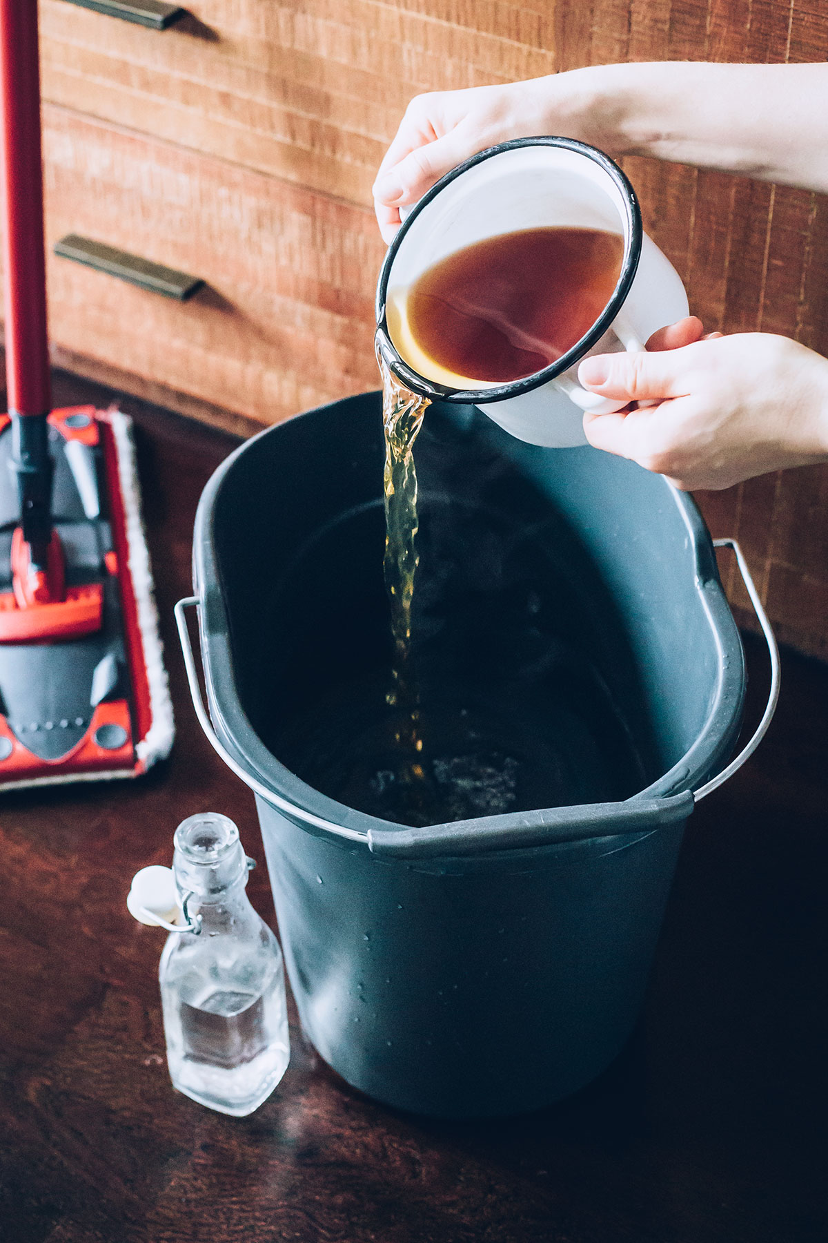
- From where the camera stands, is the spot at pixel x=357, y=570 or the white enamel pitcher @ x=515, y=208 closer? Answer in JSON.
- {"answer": "white enamel pitcher @ x=515, y=208"}
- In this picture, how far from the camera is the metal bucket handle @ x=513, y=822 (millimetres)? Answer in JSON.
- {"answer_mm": 895}
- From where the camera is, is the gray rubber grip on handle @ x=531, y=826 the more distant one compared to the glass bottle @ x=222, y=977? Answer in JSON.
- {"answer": false}
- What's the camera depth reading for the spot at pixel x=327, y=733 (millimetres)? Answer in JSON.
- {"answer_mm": 1239}
